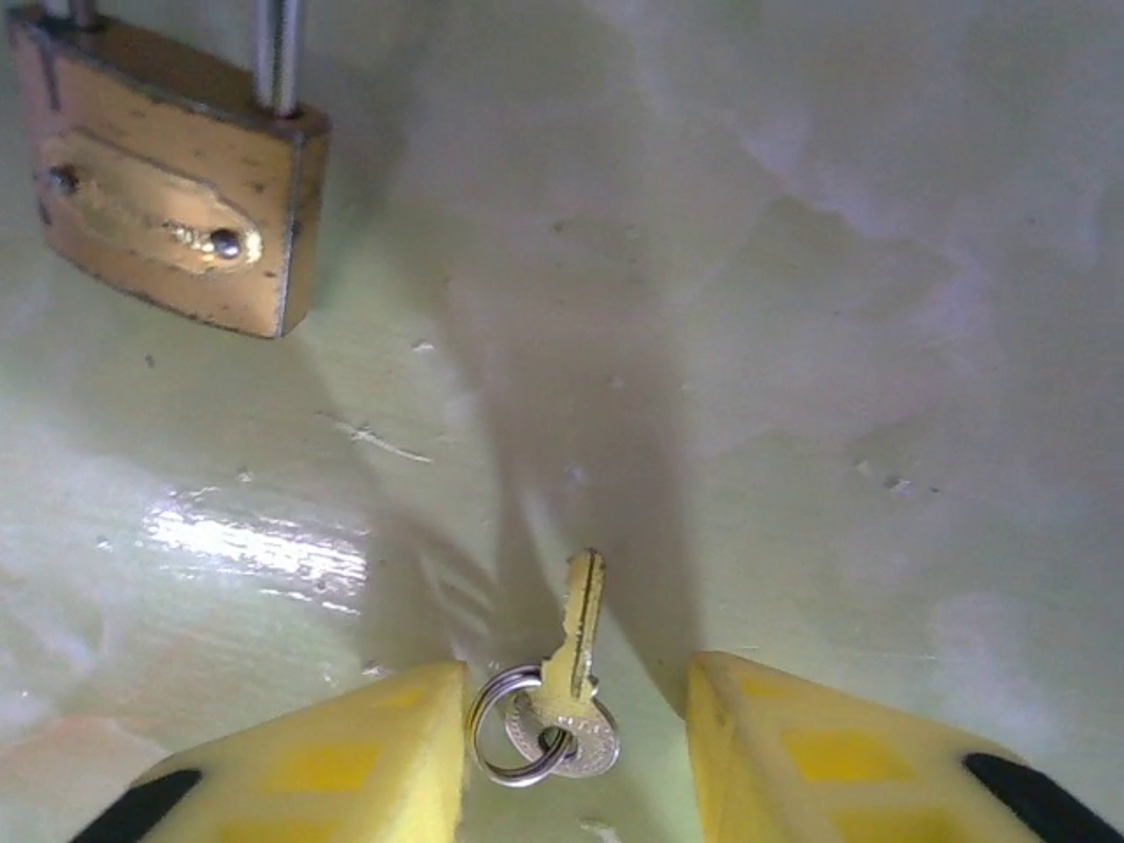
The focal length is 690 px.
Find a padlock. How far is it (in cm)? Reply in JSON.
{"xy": [181, 162], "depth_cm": 6.7}
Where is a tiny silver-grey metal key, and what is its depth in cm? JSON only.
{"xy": [564, 703], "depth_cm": 9.3}
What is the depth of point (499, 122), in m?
0.084
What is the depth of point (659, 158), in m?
0.084
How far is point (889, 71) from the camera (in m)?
0.082
